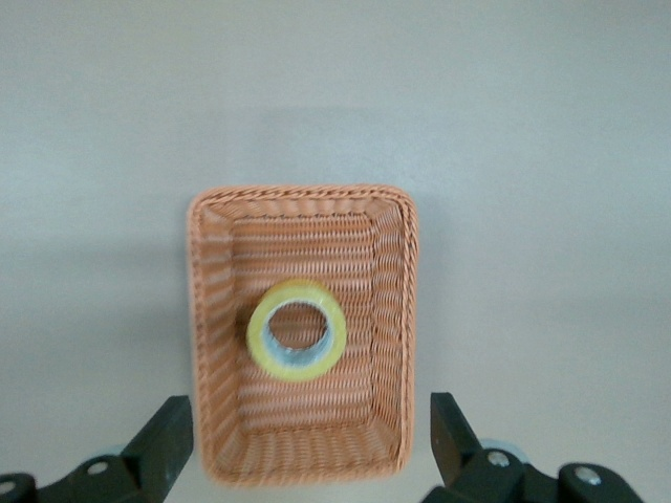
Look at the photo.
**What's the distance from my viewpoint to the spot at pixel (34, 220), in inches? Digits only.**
18.1

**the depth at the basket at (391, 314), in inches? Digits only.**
18.5

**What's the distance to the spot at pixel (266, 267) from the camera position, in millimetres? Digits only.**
484

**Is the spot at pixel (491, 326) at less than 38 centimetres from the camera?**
no

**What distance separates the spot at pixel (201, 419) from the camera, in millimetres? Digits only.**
445

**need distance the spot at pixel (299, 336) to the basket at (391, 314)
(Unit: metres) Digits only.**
0.118

